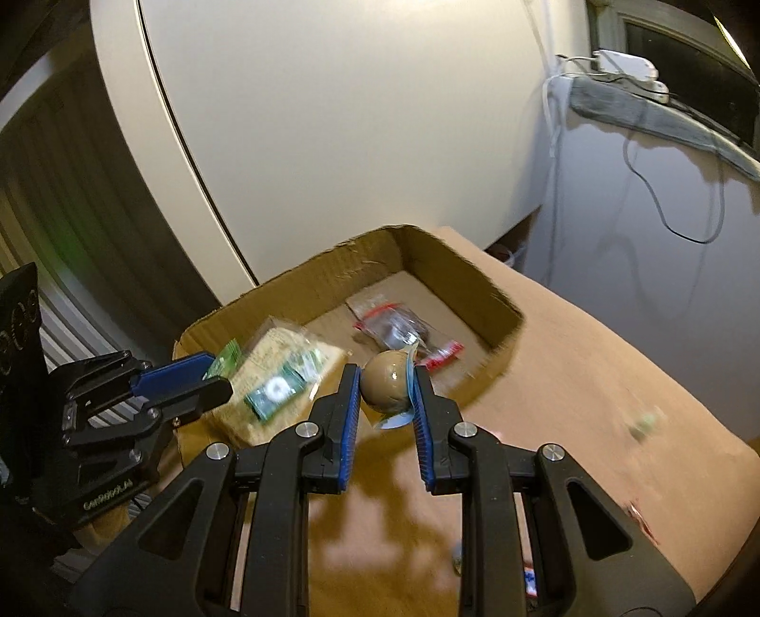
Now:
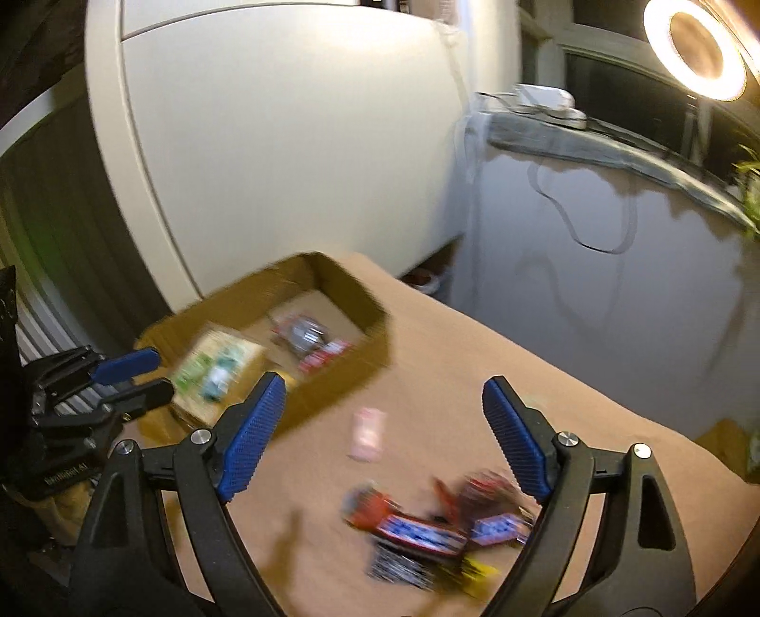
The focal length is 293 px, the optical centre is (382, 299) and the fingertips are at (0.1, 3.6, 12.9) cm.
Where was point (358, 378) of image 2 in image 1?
[473, 391]
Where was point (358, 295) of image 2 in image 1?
[478, 286]
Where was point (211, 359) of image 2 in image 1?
[273, 366]
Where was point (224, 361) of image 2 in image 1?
[289, 369]
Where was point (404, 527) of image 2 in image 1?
[528, 578]
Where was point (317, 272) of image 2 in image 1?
[405, 249]
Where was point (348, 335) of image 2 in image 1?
[453, 332]
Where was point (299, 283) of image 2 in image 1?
[383, 263]
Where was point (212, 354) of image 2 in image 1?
[273, 360]
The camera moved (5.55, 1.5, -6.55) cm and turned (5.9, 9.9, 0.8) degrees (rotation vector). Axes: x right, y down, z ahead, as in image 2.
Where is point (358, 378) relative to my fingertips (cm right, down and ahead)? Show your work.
Same point in image 1: (473, 391)
Lens distortion: too large to triangulate
Depth ≈ 26.5 cm
Right of the camera ≈ -2.2 cm
Down from the camera ≈ 7.4 cm
Offset = (right, down, depth) - fingertips = (-2.2, 7.4, 26.5) - (0.1, 3.6, 12.9) = (-2.3, 3.8, 13.6) cm
Between the fingers? no
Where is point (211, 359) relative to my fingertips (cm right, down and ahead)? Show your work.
Same point in image 1: (273, 366)
Lens distortion: too large to triangulate
Depth ≈ 24.9 cm
Right of the camera ≈ -16.8 cm
Down from the camera ≈ 6.0 cm
Offset = (right, down, depth) - fingertips = (-16.8, 6.0, 24.9) - (0.1, 3.6, 12.9) = (-16.9, 2.4, 12.0) cm
Between the fingers? no
